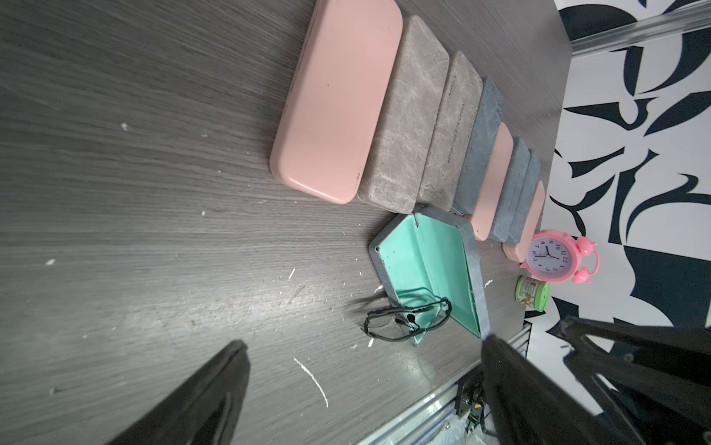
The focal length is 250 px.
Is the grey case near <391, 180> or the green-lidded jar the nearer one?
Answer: the grey case
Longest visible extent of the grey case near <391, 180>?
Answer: about 16.0 cm
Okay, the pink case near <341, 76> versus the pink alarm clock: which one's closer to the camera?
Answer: the pink case
